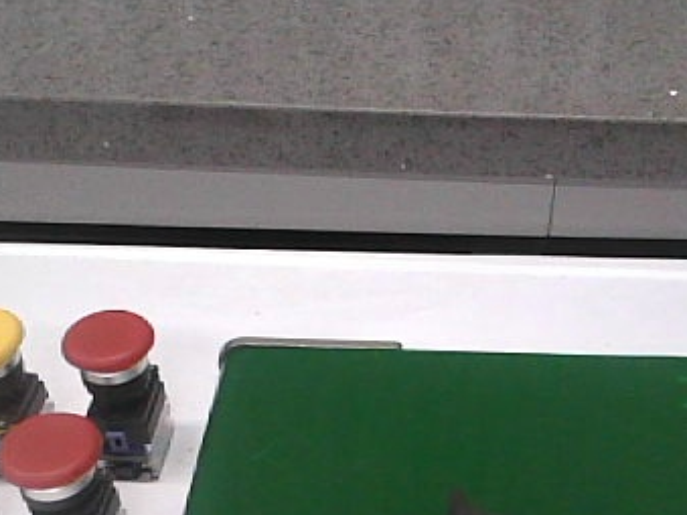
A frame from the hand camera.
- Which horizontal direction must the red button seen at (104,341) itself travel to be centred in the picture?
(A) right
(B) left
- A
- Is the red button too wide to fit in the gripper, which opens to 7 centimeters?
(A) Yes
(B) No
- B
